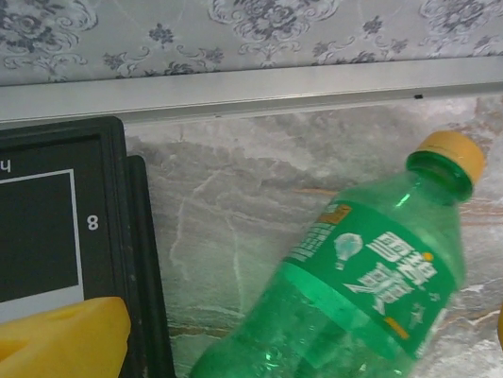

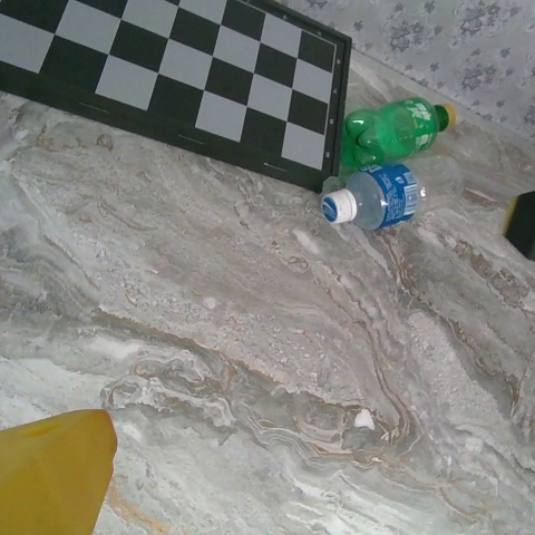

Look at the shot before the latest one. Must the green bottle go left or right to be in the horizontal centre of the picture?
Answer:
Left
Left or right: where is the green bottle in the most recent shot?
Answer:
Right
